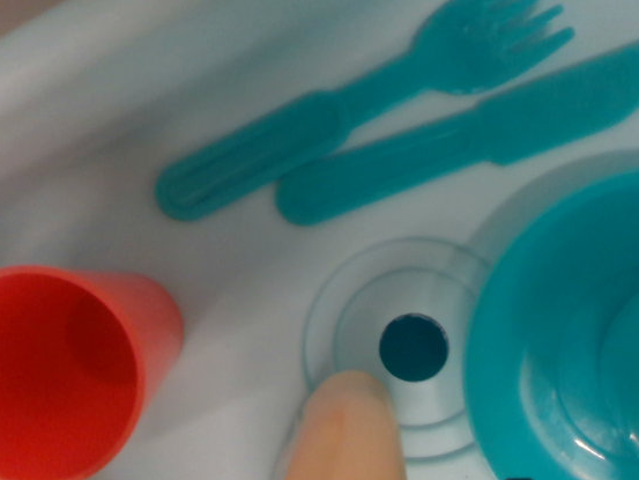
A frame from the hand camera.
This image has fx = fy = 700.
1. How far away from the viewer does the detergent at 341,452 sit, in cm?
13.4
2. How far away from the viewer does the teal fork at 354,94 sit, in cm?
17.7
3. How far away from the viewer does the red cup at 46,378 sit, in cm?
16.4
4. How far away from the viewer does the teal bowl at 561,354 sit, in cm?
17.0
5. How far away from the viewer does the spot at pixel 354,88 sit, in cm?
17.7
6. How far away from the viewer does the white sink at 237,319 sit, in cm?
18.1
